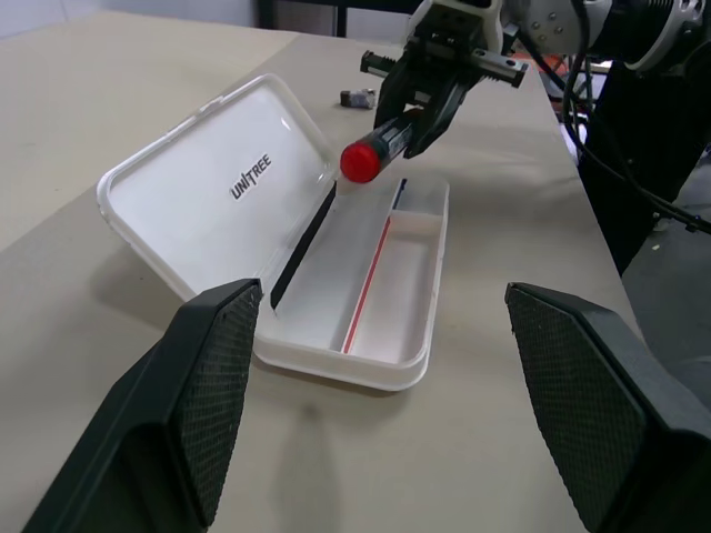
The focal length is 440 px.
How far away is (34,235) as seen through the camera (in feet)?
0.951

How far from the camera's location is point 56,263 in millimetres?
267

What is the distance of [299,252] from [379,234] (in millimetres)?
62

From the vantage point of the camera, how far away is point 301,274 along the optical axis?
26.4 centimetres

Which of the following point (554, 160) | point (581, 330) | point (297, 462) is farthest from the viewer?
point (554, 160)

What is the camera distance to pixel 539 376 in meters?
0.088

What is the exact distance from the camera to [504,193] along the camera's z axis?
357 mm

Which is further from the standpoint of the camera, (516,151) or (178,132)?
(516,151)

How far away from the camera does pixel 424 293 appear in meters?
0.257

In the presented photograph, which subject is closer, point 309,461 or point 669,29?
point 309,461

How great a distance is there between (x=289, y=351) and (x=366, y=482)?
0.066 metres

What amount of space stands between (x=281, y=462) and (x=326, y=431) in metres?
0.022

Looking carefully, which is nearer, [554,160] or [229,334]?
[229,334]

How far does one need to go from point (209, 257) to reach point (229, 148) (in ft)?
0.227

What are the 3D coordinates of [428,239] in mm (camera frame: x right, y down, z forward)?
(50, -20, 300)

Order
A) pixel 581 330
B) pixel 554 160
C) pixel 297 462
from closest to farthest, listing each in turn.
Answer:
1. pixel 581 330
2. pixel 297 462
3. pixel 554 160

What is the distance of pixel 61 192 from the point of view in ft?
1.100

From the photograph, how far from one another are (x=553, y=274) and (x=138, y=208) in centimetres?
24.2

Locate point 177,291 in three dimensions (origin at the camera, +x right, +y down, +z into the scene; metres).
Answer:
(-0.077, 0.010, 0.190)

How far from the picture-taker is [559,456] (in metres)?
0.079

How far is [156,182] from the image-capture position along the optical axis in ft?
0.645

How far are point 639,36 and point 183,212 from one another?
331 mm

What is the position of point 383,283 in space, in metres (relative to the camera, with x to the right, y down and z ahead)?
(0.017, 0.009, 0.263)
